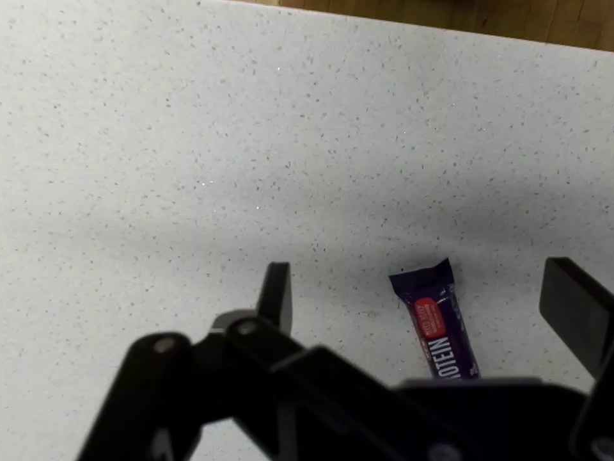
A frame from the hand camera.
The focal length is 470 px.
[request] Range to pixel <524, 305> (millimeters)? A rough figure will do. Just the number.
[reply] 379
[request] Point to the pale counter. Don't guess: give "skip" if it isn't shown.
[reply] <107, 160>
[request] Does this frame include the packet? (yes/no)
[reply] yes
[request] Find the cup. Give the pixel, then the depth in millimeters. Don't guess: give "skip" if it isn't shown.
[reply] skip
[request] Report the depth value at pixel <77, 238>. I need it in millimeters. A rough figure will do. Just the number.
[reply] 397
